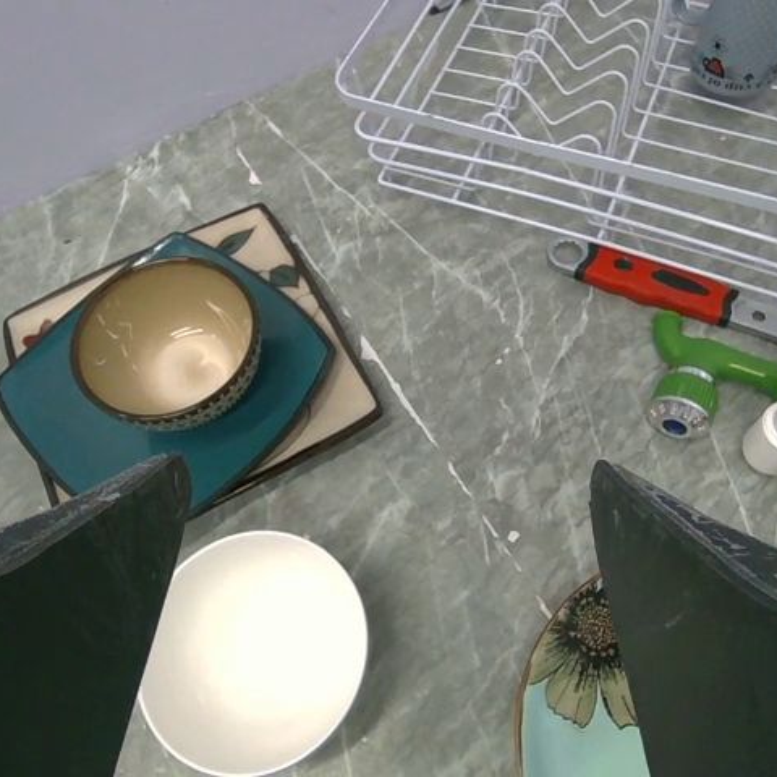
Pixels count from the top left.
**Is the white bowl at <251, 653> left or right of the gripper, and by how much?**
8.5 centimeters to the left.

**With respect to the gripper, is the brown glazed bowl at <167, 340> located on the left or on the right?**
Left.

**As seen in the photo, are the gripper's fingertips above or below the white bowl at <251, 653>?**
Above.

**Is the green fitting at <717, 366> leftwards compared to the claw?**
No.

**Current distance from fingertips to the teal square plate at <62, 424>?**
Approx. 36.7 centimeters.

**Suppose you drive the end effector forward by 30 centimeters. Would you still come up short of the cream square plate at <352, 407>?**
No.

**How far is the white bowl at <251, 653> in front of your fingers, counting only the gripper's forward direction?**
Approx. 4.9 centimeters.

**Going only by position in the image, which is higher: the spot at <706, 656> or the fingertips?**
The fingertips.

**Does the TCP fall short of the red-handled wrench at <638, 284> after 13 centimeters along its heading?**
Yes.

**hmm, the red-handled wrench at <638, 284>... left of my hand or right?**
Right.

